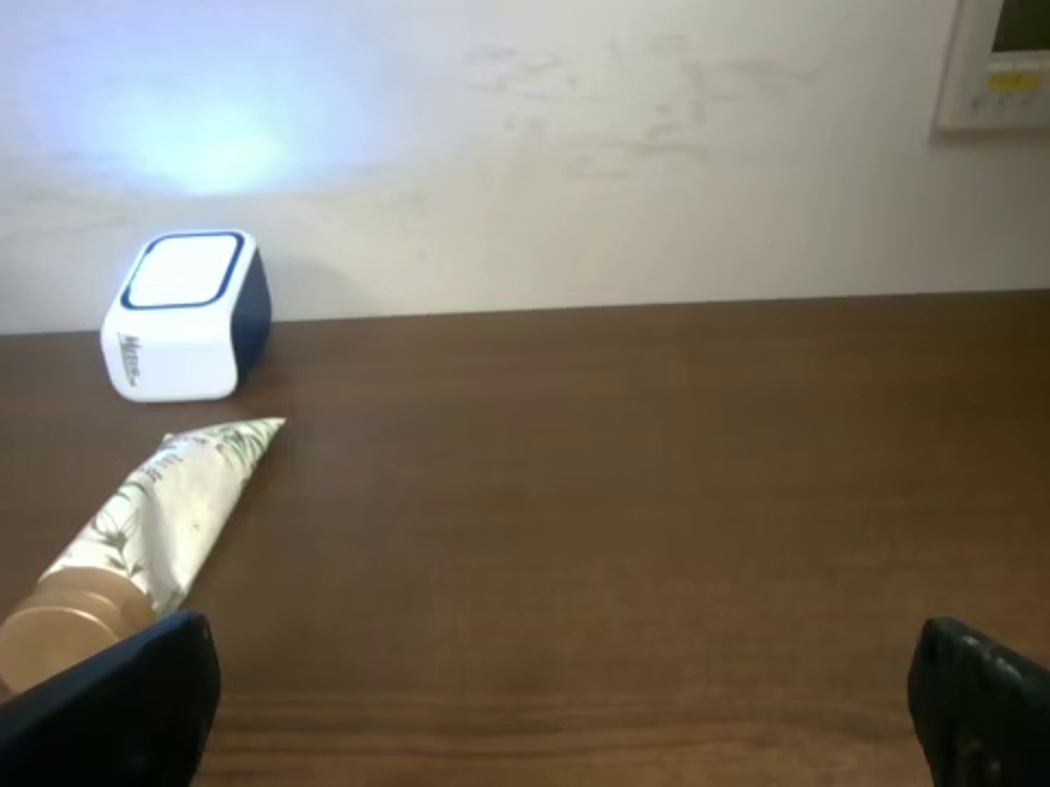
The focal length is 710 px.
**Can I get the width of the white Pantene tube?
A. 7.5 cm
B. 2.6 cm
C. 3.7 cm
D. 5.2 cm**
D

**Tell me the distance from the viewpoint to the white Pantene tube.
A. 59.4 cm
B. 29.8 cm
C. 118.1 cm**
B

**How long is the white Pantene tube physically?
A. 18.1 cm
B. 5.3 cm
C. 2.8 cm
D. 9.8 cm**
A

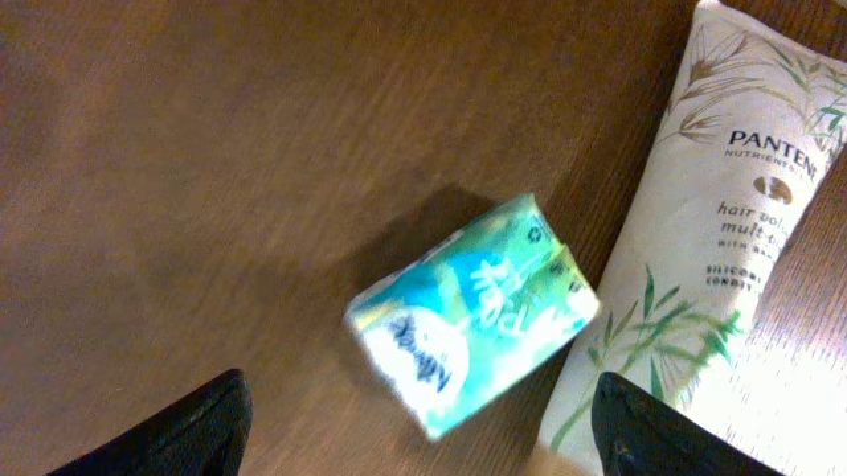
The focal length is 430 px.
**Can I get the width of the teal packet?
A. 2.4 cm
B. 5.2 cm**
B

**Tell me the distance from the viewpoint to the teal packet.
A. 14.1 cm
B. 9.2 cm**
A

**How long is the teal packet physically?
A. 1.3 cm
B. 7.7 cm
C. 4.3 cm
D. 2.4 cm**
B

